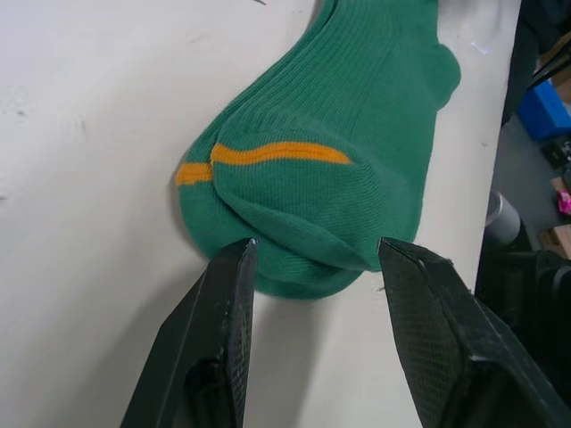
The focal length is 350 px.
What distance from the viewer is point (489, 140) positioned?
0.748 ft

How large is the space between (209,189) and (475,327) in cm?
7.5

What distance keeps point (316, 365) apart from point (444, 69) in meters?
0.18

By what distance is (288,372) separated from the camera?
116mm

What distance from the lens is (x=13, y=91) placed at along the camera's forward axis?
0.353 feet

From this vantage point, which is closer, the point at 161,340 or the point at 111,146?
the point at 161,340

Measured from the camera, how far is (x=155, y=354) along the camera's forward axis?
0.06 metres

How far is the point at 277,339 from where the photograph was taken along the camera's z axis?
11.9 cm

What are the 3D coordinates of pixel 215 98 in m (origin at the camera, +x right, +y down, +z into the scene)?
(-0.028, -0.047, 0.143)

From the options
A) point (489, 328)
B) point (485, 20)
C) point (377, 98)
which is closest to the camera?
point (489, 328)

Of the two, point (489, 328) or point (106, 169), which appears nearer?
point (489, 328)

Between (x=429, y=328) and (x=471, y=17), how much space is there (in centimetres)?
30.7

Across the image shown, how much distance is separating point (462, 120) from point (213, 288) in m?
0.21

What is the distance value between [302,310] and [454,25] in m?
0.26

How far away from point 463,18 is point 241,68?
220 mm

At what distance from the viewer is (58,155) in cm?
10.7

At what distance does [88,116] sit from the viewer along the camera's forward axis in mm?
115

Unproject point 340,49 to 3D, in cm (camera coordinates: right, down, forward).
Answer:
(2.7, -7.9, 16.6)

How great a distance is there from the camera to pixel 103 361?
9.3 cm

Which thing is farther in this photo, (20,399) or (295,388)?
(295,388)

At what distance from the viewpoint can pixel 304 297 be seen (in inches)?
4.91

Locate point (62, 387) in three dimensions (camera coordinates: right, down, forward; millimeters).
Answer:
(-56, 44, 87)

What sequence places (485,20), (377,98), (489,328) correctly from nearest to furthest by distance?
1. (489,328)
2. (377,98)
3. (485,20)
